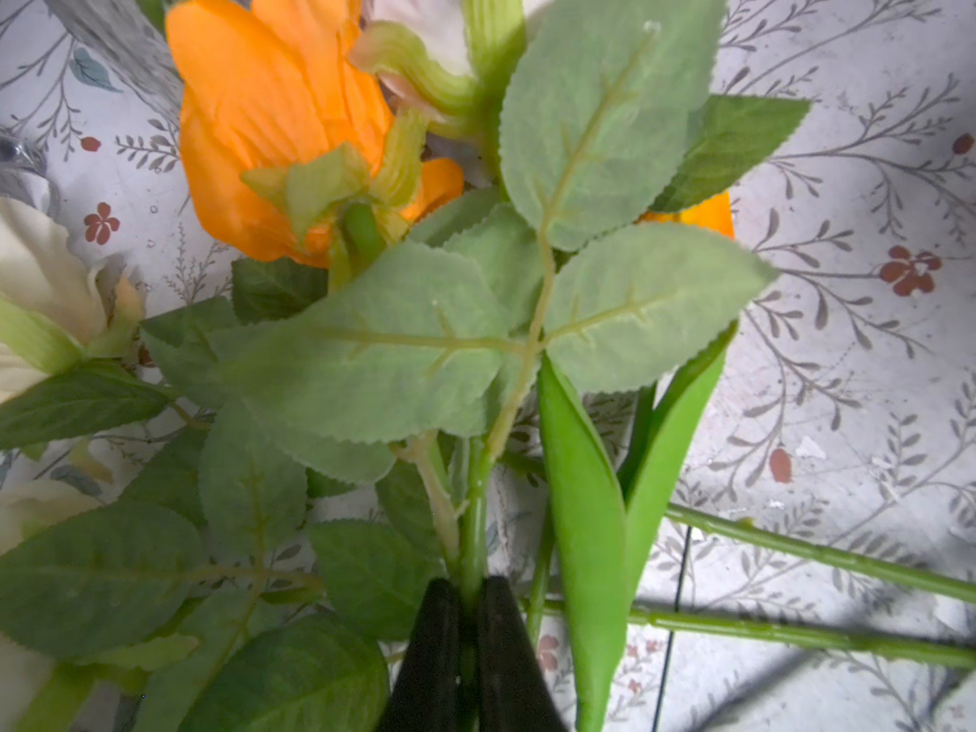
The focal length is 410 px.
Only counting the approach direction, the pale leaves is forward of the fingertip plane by 25 millimeters.
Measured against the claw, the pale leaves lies right.
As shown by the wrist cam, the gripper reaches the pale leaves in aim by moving up.
